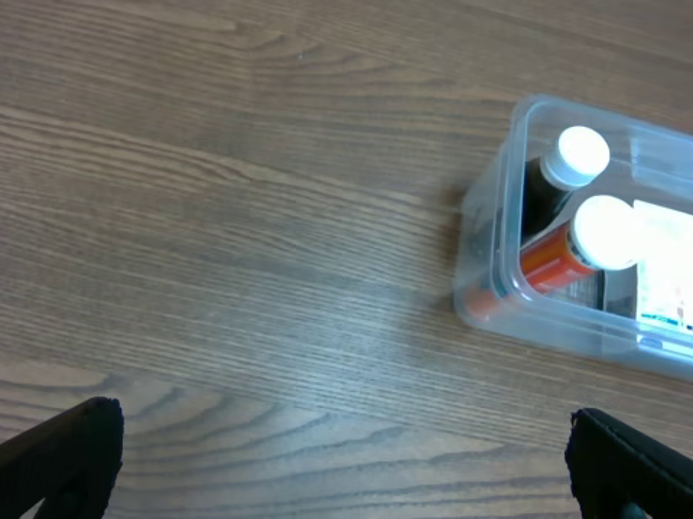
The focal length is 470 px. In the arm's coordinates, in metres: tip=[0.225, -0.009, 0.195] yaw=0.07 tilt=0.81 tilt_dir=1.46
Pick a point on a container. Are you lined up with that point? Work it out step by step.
Container: at (674, 170)
Spot straight below the gripper: (280, 424)
Offset right in the picture ≈ 0.248 m
Offset up in the picture ≈ 0.162 m
Picture right, in the arm's axes = (cos(yaw), sin(yaw)) = (cos(0.07), sin(0.07)) = (0.998, 0.070)
Picture up, in the arm's axes = (-sin(yaw), cos(yaw)) = (-0.070, 0.998)
Move = offset right × picture right + offset up × picture up = 0.248 × (0.998, 0.070) + 0.162 × (-0.070, 0.998) = (0.236, 0.179) m
Goal = tip + move = (0.225, -0.009) + (0.236, 0.179) = (0.461, 0.170) m
Length of the move = √(0.236² + 0.179²) = 0.296 m
Lined up (within 0.02 m)? 0.296 ≥ 0.02, so no
